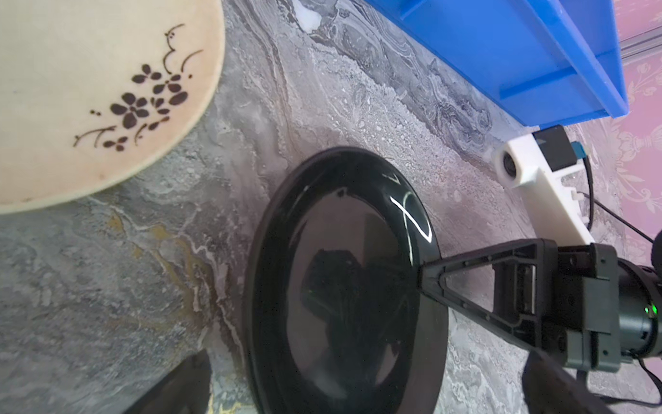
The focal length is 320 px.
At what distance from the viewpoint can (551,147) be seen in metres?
0.211

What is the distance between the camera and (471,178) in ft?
0.932

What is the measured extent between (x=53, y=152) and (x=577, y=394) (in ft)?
0.559

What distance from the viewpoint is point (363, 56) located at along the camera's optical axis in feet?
0.729

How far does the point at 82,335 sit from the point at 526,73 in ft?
1.112

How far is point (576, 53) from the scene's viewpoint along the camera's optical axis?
0.730 ft

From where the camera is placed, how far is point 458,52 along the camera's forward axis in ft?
0.855

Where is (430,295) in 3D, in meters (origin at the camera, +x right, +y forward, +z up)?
(0.067, 0.210, -0.054)

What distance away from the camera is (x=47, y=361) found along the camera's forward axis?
124 mm

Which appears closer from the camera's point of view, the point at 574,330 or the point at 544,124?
the point at 574,330

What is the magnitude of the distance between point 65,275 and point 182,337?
0.151 ft

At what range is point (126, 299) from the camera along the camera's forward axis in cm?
13.5

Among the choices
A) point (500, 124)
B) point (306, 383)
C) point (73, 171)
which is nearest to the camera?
point (73, 171)

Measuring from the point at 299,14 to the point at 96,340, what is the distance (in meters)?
0.181

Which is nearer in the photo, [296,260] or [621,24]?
[296,260]

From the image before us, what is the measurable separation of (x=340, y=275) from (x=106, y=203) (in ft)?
0.358

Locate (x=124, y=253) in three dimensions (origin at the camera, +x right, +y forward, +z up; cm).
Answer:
(-7.9, 13.6, -1.6)

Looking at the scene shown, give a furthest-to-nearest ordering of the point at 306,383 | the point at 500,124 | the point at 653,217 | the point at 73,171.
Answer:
the point at 653,217
the point at 500,124
the point at 306,383
the point at 73,171

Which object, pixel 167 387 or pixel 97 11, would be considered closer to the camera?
pixel 167 387

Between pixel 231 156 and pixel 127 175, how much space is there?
4.8 centimetres

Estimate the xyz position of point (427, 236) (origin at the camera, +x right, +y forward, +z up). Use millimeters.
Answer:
(67, 216, -18)

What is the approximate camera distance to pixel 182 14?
14.9 centimetres

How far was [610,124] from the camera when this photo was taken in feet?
2.181
